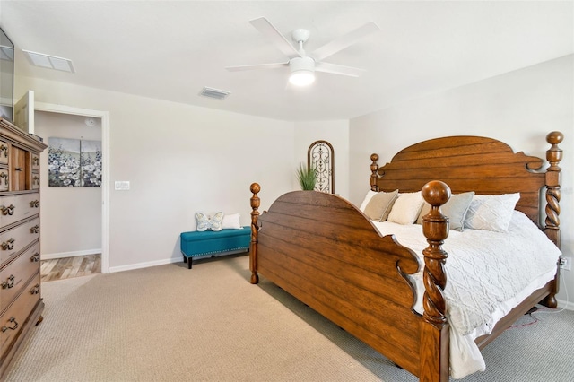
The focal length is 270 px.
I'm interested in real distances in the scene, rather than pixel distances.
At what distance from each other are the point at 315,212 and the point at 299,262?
1.66 ft

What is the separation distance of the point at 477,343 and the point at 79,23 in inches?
132

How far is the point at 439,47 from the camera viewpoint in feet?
7.37

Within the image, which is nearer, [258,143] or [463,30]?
[463,30]

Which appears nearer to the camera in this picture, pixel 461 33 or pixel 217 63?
pixel 461 33

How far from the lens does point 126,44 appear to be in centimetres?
220

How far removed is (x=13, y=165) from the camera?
171 centimetres

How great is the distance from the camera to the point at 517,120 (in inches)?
107

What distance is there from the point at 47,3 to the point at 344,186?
410 cm

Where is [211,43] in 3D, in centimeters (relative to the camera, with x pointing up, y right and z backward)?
(121, -62, -218)

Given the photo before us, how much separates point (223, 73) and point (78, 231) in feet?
11.9

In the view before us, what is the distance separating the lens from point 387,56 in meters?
2.40

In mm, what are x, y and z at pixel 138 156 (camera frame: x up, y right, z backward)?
(475, -2044, -3656)

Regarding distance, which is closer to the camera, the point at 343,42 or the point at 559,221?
the point at 343,42

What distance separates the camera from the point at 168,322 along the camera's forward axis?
222cm

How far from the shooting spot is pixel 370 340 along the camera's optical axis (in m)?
1.62

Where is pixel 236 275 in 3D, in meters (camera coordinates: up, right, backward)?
(-1.08, -0.65, -3.39)

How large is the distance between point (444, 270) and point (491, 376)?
3.05 ft

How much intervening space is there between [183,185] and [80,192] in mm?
1826

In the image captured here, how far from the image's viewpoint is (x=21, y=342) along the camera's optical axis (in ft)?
5.81

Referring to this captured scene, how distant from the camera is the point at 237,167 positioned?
14.6ft

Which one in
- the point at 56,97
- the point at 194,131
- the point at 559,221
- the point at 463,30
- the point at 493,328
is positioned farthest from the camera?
the point at 194,131

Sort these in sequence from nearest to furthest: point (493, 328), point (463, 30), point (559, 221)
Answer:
point (493, 328) → point (463, 30) → point (559, 221)
